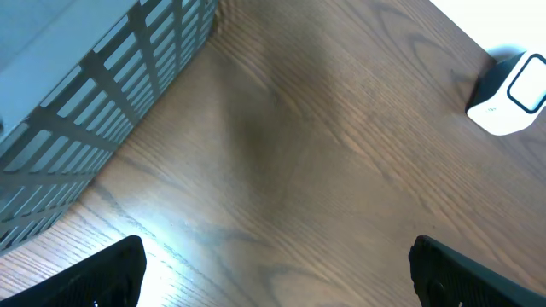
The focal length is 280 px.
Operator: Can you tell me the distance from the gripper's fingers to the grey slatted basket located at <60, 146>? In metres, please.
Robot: 0.174
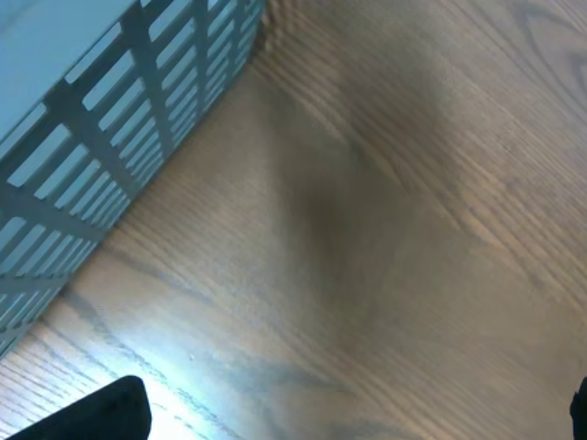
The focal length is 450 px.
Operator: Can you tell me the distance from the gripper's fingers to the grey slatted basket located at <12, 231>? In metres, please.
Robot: 0.174
